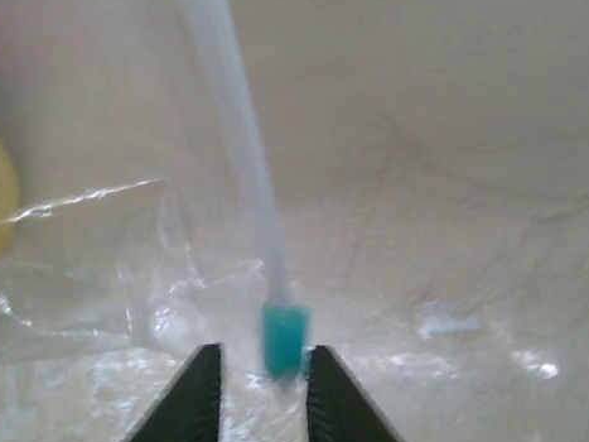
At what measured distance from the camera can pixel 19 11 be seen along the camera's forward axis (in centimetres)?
18.6

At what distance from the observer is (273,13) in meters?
0.17

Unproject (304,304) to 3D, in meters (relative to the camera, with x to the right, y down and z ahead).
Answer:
(0.003, 0.031, 0.184)

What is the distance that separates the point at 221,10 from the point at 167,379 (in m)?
0.14

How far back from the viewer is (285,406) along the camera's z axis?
192mm

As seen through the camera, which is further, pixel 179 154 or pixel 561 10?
pixel 179 154

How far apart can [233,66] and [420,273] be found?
0.321 ft

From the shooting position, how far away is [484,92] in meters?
0.16

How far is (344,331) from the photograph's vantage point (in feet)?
0.60

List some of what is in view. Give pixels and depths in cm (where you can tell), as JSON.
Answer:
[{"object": "teal slider", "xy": [286, 340]}, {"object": "zipper", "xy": [227, 94], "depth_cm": 17.7}]

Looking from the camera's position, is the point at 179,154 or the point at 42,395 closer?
the point at 179,154

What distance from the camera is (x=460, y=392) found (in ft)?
0.59

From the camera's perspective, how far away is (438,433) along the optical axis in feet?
0.60

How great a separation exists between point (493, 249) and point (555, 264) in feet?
0.06

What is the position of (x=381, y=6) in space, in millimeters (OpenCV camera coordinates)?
(29, -71, 164)

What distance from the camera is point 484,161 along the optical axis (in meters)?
0.17

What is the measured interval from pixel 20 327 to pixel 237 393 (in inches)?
3.83

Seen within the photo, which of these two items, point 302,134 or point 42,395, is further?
point 42,395
